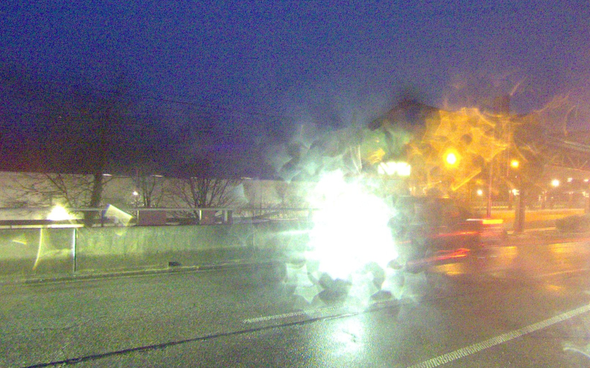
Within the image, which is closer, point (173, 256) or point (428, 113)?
point (173, 256)

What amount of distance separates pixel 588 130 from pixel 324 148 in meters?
19.9

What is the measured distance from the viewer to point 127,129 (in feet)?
99.7

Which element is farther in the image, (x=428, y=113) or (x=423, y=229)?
(x=428, y=113)

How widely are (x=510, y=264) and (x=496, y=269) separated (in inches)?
25.8

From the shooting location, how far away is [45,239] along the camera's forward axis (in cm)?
662

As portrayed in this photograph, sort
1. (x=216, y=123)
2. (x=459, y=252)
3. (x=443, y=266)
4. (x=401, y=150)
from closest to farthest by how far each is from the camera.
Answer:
(x=459, y=252) → (x=443, y=266) → (x=216, y=123) → (x=401, y=150)

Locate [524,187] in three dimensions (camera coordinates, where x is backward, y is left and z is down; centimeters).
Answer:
(-1897, -1129, 18)

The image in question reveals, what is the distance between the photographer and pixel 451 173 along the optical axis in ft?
123

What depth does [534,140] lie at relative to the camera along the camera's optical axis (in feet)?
75.5

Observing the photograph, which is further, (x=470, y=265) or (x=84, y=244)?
(x=470, y=265)

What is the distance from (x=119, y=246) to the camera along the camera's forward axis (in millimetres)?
7235

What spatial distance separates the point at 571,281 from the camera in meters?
6.76

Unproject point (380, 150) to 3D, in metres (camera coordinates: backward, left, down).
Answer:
(-32.37, -7.13, -2.66)

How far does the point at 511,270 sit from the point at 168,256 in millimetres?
6962

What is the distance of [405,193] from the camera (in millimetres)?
40938

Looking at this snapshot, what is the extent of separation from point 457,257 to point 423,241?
1.10m

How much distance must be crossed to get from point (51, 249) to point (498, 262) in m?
8.75

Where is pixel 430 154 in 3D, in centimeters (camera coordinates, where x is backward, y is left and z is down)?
(-3712, -1303, -275)

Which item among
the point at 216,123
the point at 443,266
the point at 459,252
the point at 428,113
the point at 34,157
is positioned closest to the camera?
the point at 459,252

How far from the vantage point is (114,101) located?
26.6m

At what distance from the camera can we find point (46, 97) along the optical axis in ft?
85.7

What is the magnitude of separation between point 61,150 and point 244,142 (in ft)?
42.1
